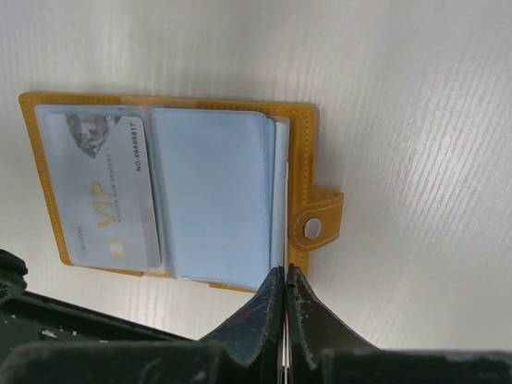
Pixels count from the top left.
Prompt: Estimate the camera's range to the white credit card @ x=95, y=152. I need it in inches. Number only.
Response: 7.4

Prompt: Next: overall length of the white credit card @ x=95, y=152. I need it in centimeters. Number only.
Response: 8.9

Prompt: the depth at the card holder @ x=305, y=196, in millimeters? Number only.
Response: 181

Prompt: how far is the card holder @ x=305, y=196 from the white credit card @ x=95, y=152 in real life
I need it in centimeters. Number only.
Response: 11.3

